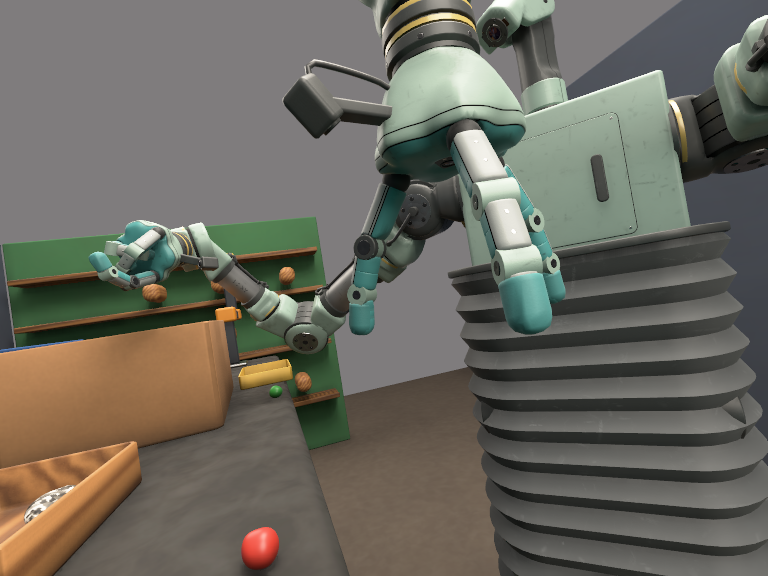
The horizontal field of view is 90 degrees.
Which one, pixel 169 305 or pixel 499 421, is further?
pixel 169 305

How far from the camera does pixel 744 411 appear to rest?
0.382m

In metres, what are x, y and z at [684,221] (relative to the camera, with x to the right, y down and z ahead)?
(0.366, -0.081, 0.468)

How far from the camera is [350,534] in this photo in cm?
154.8

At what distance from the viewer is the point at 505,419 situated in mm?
465

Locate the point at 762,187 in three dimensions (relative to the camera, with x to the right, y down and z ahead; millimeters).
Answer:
(1274, -338, 1294)

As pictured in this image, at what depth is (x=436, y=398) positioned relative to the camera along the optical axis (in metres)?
3.272

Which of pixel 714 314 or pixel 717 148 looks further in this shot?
pixel 717 148

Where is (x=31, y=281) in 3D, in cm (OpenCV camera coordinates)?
(-185.8, -3.4, 202.5)

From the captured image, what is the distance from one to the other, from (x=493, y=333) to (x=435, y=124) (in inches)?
12.30

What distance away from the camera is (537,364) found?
0.437 metres

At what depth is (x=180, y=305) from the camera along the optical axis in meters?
2.226

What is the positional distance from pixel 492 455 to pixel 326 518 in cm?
24.3

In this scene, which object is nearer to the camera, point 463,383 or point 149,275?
point 149,275

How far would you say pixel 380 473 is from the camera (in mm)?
2043

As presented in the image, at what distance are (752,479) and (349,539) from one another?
4.845ft

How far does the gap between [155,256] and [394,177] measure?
46.9cm

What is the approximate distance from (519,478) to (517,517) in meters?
0.047

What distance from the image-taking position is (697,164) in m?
0.479

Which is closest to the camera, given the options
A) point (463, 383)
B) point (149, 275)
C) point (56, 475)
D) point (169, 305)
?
point (56, 475)

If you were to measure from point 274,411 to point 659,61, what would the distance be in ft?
6.320

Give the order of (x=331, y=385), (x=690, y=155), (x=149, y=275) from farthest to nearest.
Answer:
(x=331, y=385) > (x=149, y=275) > (x=690, y=155)

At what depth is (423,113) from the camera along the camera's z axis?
208mm
